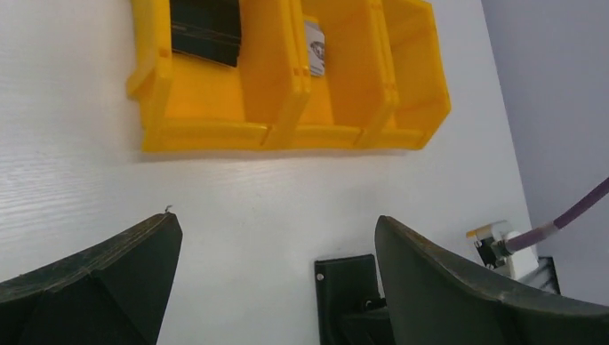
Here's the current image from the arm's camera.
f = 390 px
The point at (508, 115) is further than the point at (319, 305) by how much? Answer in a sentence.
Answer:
From the viewpoint, the point at (508, 115) is farther than the point at (319, 305) by approximately 426 mm.
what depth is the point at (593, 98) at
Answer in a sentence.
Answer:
The image puts the point at (593, 98) at a depth of 708 mm.
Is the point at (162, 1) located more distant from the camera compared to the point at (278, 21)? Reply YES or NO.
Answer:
NO
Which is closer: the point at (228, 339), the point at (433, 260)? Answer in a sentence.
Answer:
In the comparison between the point at (228, 339) and the point at (433, 260), the closer to the camera is the point at (433, 260).
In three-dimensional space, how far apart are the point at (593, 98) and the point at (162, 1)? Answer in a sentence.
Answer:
Between the point at (593, 98) and the point at (162, 1), the distance is 761 mm.
